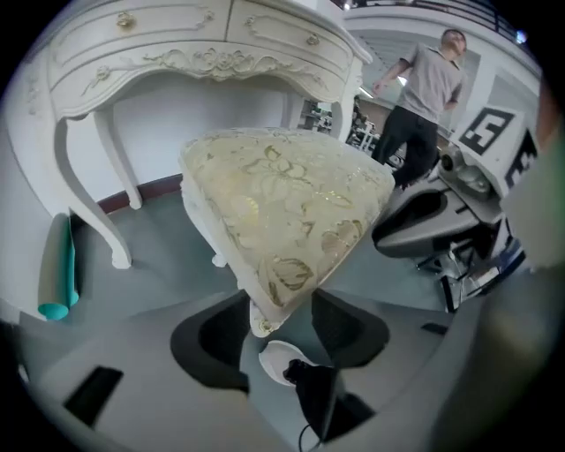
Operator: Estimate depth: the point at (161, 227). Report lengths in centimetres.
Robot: 51.0 cm from the camera.
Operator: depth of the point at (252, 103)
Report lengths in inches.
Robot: Its depth is about 21.4 in.
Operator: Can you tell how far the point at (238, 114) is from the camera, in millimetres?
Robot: Close to 560 mm.
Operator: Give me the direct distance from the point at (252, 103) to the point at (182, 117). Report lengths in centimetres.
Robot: It's about 35.5 cm.
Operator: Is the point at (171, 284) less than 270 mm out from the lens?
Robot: No
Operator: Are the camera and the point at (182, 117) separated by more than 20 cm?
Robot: Yes
